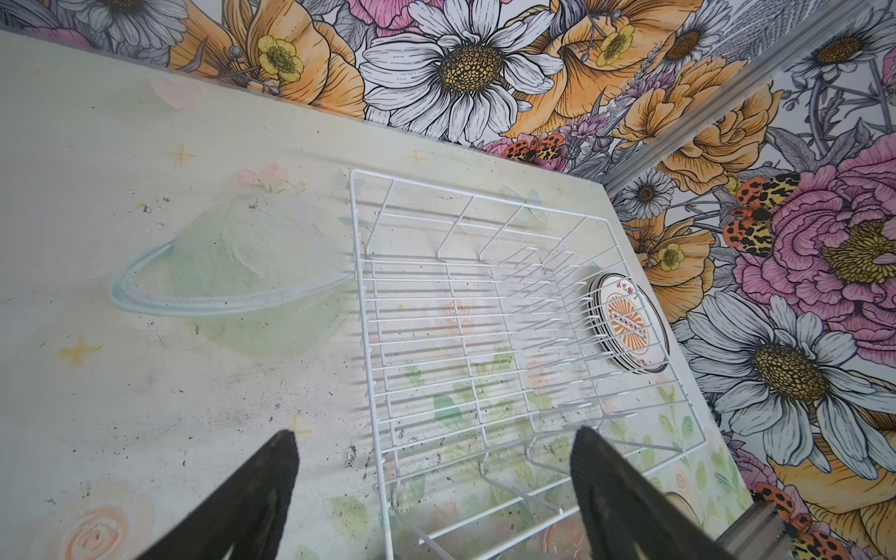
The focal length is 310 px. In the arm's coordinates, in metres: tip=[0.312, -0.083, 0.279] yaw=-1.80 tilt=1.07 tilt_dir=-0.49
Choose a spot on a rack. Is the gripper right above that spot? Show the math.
Rack: pixel (485, 314)
Spot straight below the gripper: (310, 468)
Error right in the image: about 0.198 m
Error up in the image: about 0.176 m
Image right, in the arm's axes = (cos(yaw), sin(yaw)) = (cos(-1.80), sin(-1.80)) = (-0.227, -0.974)
Image up, in the arm's axes = (-sin(yaw), cos(yaw)) = (0.974, -0.227)
Move = error right * image right + error up * image up = 0.198 * (-0.227, -0.974) + 0.176 * (0.974, -0.227) = (0.126, -0.233) m
Target = tip + move = (0.312, -0.083) + (0.126, -0.233) = (0.438, -0.316) m
Length of the move = sqrt(0.126^2 + (-0.233)^2) = 0.265 m
Lined up (within 0.02 m)? 0.265 >= 0.02, so no
